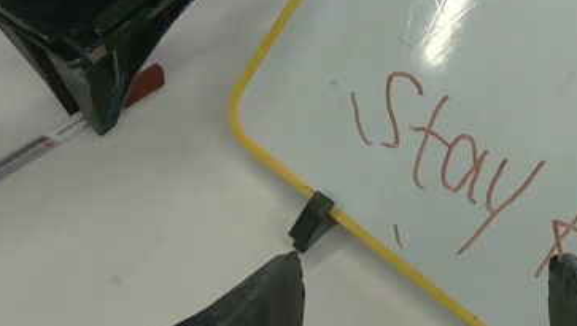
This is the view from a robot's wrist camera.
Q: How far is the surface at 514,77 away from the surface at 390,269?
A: ~5.6 inches
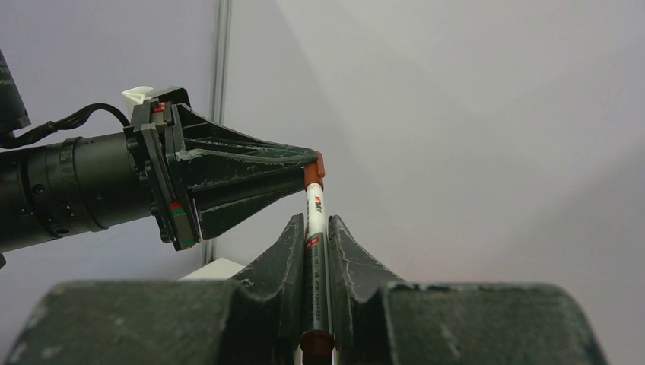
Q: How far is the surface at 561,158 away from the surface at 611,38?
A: ~8.5 inches
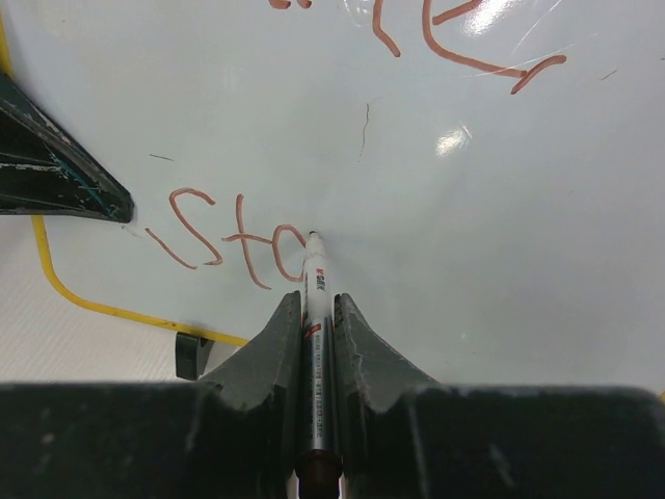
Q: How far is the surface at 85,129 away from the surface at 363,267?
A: ~5.6 inches
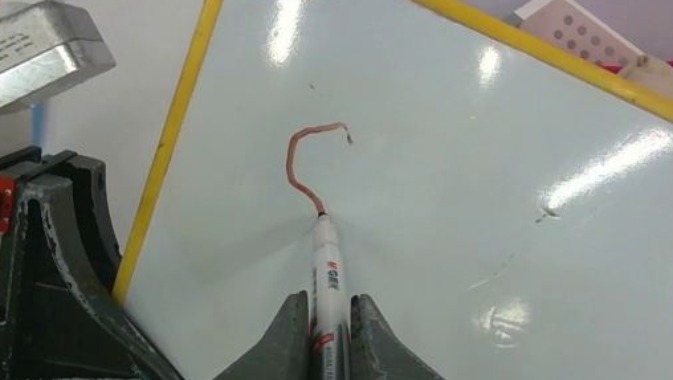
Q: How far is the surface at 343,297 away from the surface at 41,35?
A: ~4.9 inches
